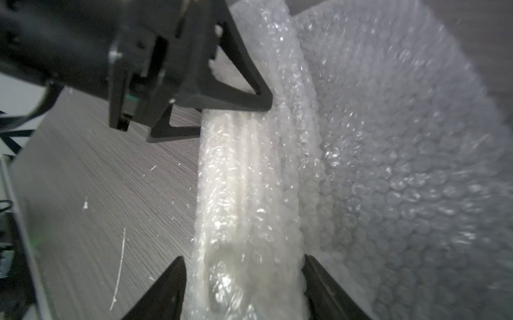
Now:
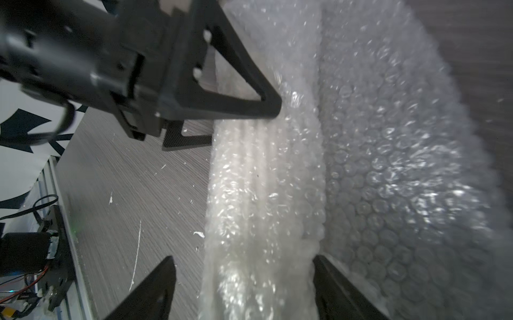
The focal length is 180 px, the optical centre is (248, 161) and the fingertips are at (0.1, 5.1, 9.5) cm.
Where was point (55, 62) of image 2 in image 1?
[44, 31]
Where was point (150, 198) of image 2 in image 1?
[137, 202]
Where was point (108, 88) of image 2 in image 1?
[127, 67]
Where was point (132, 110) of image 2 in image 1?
[141, 95]
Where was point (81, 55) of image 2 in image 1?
[81, 28]
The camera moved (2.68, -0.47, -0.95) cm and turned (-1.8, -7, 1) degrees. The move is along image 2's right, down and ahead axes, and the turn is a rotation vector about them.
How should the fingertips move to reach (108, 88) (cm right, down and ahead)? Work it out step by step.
In image 1: (127, 67)
Lens distortion: small
With the camera's turn undone = (127, 67) rotated by (1.8, 7, -1) degrees = (153, 68)
Shift in x = 153 − 108 = 45 px
Pixels from centre = 153 − 248 = -95 px
Depth = (focal length × move right − pixels from centre × move ahead) ÷ shift = (180 × 2.68 − (-95) × (-0.95)) ÷ 45 = (482.4 − 90.25) ÷ 45 = 392.15 ÷ 45 = 8.7 cm
Right of the camera ≈ -6.8 cm
Down from the camera ≈ -3.3 cm
From the fingertips = (right, down, depth) − fingertips = (-6.8, -3.3, 8.7) − (0.1, 5.1, 9.5) = (-6.9, -8.4, -0.8) cm
Between the fingers? no
